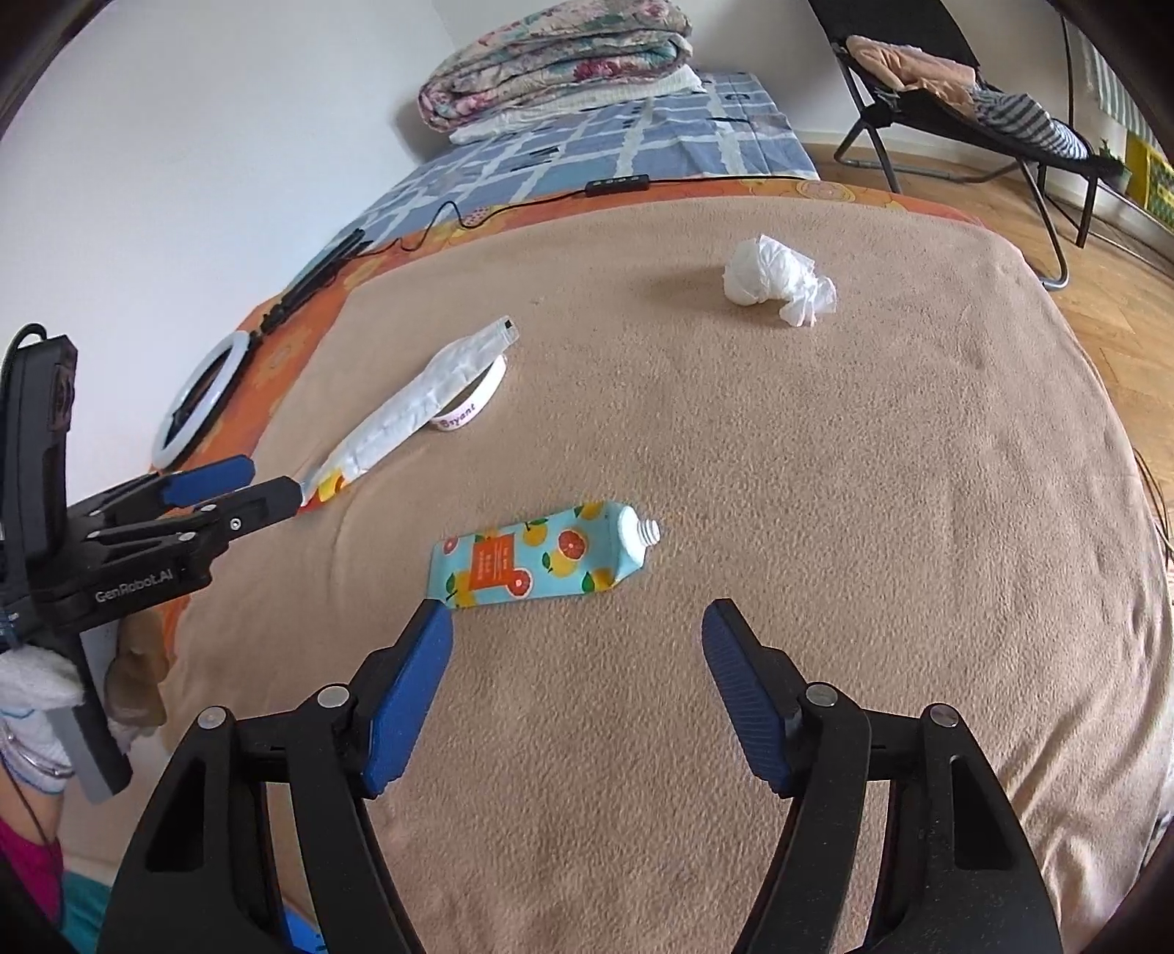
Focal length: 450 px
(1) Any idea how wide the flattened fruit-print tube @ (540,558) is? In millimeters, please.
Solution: 34 mm
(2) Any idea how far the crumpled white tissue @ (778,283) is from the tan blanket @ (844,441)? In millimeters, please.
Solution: 91 mm
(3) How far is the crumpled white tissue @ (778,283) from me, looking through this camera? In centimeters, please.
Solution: 20.1 cm
